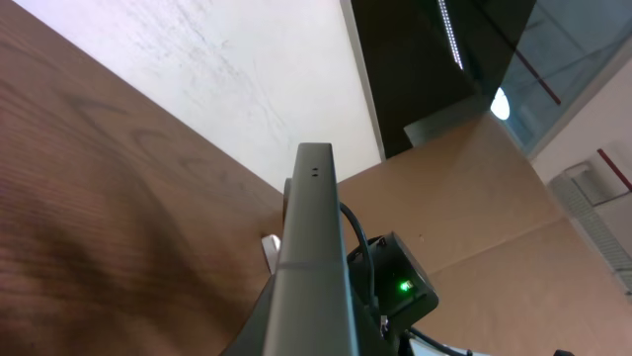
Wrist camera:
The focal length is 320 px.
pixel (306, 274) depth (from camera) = 7.3 cm
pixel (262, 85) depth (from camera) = 62.3 cm
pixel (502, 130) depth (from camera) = 107.2 cm
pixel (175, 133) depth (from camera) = 57.6 cm
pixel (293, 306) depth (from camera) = 6.6 cm
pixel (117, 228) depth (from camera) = 35.5 cm
